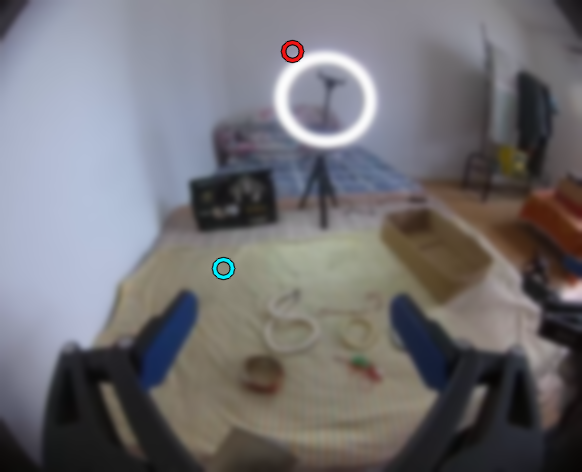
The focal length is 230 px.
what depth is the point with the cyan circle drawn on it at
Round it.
49 cm

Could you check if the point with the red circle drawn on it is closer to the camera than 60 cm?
no

